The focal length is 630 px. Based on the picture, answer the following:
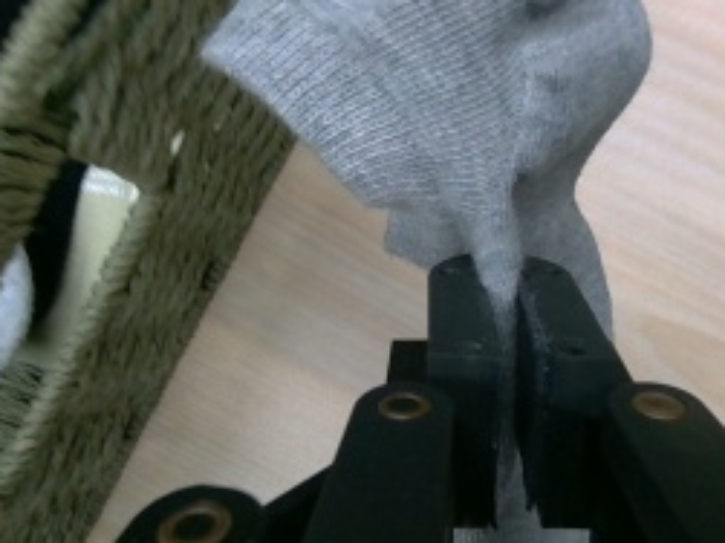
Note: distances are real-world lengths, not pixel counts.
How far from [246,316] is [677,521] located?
18.3 cm

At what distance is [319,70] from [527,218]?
49 millimetres

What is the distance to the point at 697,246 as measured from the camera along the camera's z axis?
0.198m

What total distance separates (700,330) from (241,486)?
0.537 ft

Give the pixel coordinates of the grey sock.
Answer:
(463, 82)

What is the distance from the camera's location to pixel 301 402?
0.716ft

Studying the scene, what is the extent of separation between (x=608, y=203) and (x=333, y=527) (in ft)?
0.582

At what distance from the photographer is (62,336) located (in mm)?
209

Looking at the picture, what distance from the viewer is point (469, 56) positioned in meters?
0.084

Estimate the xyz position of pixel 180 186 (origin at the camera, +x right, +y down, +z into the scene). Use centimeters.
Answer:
(-4.4, -2.1, 16.2)

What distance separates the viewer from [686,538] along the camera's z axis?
0.165ft

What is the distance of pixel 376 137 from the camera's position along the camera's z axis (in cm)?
8.7

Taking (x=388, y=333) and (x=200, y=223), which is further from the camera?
(x=388, y=333)

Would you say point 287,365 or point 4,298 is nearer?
point 4,298

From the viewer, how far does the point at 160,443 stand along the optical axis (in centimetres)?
22.6

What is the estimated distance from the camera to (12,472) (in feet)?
0.514

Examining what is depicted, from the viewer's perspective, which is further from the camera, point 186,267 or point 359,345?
point 359,345

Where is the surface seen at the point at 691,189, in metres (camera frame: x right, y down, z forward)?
(0.111, -0.028, 0.199)
